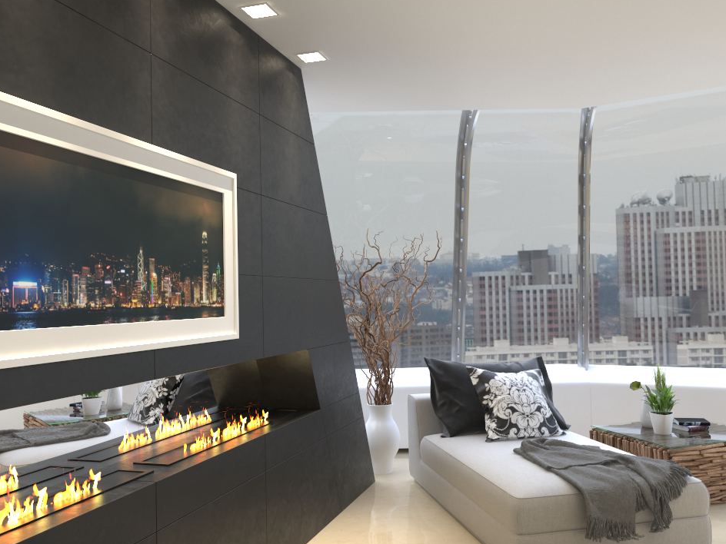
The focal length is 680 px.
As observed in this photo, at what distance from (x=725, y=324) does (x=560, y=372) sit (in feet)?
5.07

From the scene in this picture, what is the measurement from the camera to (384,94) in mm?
4826

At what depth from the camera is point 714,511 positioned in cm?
448

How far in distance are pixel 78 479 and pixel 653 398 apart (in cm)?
406

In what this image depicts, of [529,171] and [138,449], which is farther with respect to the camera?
[529,171]

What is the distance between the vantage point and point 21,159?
209cm

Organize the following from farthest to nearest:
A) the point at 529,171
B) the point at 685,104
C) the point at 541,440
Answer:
1. the point at 529,171
2. the point at 685,104
3. the point at 541,440

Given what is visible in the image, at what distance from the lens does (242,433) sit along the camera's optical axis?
361 centimetres

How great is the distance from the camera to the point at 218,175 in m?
3.21

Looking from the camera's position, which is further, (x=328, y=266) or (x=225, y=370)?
(x=328, y=266)

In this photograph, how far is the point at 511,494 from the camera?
359 cm

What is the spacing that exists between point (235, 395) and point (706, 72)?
3.67 metres

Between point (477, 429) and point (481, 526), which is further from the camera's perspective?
point (477, 429)

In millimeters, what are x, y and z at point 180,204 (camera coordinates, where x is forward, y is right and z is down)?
(2908, -774, -285)

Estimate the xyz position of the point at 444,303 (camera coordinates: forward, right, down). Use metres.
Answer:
(6.76, 0.81, 0.32)

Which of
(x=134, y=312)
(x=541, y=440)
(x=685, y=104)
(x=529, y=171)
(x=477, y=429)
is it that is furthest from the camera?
(x=529, y=171)

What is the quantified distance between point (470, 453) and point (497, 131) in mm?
3124

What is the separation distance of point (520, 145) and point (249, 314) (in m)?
3.78

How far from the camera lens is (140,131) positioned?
2673mm

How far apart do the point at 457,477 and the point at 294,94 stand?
2.60 m

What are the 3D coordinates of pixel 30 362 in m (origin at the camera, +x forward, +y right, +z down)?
(2.07, -1.00, 0.27)

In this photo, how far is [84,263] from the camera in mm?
2341

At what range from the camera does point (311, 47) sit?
3894 mm
